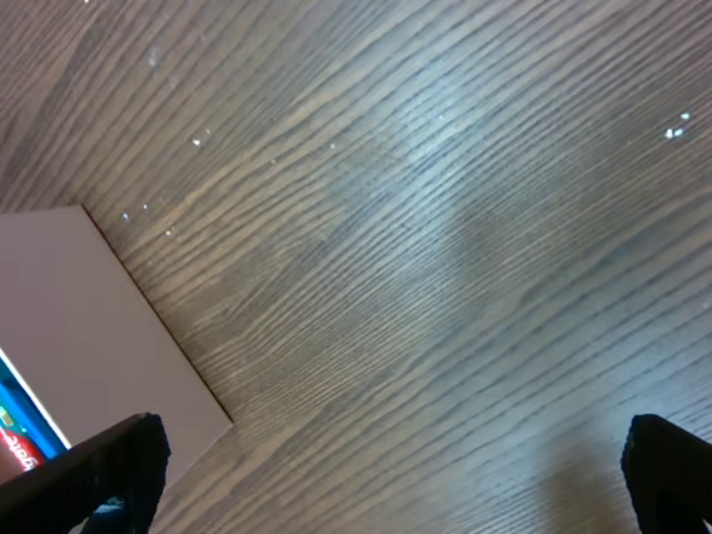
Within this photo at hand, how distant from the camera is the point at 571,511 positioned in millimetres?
285

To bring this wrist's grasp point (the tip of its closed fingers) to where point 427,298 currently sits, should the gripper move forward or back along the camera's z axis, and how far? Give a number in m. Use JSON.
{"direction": "forward", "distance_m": 0.188}

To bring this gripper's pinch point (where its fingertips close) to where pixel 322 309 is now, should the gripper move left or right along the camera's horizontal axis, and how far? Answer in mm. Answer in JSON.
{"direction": "left", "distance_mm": 27}

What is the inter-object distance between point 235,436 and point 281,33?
0.267 metres

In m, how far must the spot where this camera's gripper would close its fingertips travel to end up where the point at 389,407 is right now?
0.219

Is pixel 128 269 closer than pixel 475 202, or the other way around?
pixel 475 202

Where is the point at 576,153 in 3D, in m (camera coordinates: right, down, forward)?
(0.115, -0.059, 0.242)

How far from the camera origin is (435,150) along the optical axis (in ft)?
0.862

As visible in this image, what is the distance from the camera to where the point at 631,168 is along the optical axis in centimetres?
23.5

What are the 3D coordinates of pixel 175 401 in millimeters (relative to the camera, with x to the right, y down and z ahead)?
(-114, 86, 315)

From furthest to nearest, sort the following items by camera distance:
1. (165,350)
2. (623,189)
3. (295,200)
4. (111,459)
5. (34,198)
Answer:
(34,198) → (165,350) → (295,200) → (623,189) → (111,459)

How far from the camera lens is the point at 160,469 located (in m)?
0.098

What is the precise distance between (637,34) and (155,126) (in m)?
0.278

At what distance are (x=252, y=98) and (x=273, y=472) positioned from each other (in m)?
0.252

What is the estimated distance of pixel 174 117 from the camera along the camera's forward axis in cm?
30.6

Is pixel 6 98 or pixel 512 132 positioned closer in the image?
pixel 512 132

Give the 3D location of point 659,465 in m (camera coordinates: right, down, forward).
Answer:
(0.052, 0.034, 0.079)

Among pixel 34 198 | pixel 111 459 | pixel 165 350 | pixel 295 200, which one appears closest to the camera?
pixel 111 459

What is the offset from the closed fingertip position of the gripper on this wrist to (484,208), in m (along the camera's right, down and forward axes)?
(0.065, -0.067, 0.167)

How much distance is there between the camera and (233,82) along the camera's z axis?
289 millimetres

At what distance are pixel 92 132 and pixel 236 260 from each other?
128 millimetres

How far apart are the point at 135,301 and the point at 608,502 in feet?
1.071

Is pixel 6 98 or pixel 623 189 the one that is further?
pixel 6 98

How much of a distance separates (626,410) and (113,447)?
26.9 cm

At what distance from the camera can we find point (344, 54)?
26.6 cm

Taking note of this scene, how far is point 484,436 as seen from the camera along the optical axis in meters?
0.292

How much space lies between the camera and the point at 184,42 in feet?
0.960
